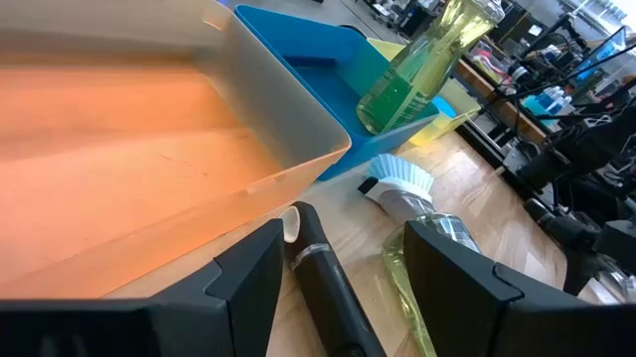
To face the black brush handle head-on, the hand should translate 12 mm to the left and 70 mm down.
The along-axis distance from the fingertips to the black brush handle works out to 77 mm.
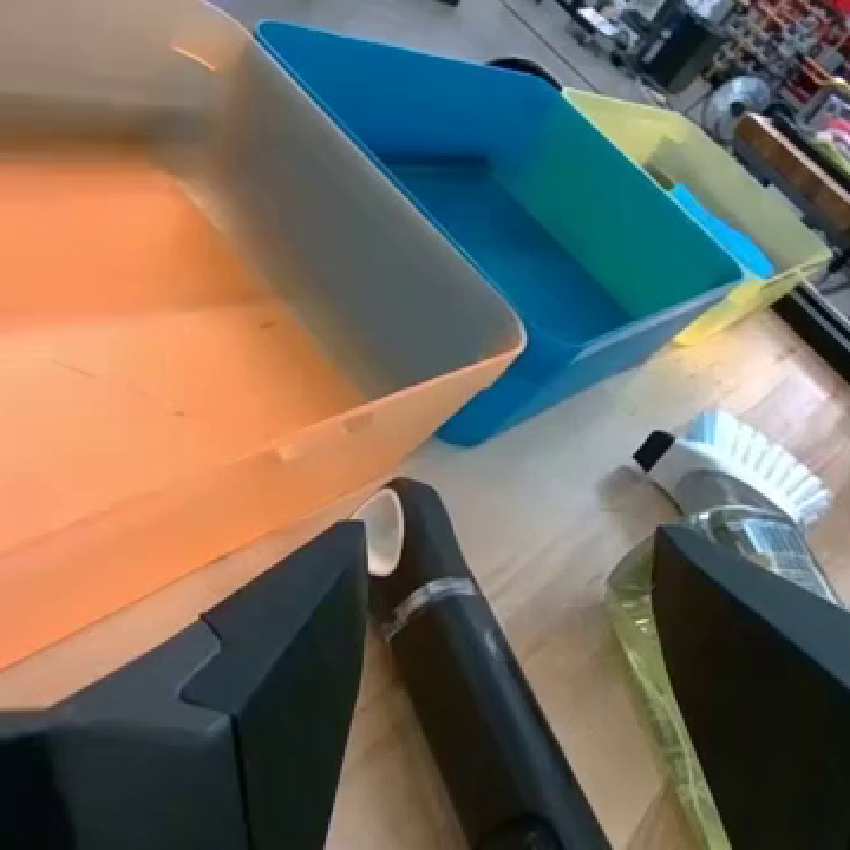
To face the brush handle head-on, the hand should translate 8 mm to the left and 76 mm down.
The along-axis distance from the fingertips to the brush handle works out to 69 mm.
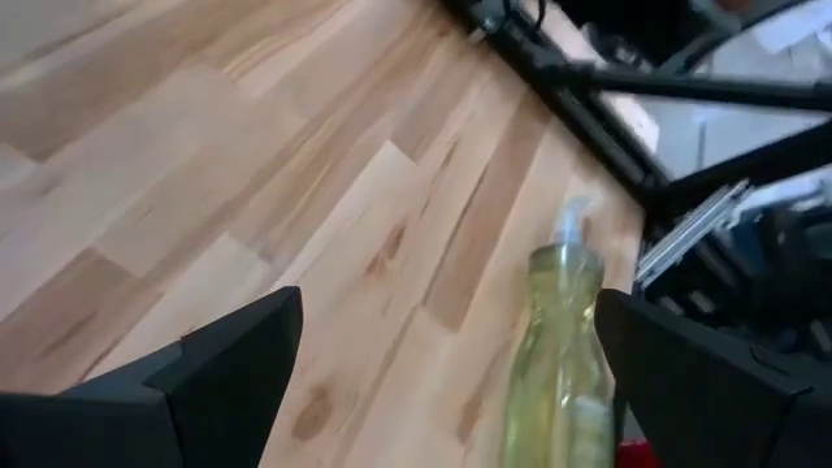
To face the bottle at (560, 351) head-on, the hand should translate 96 mm to the right and 133 mm down.
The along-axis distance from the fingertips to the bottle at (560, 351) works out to 171 mm.
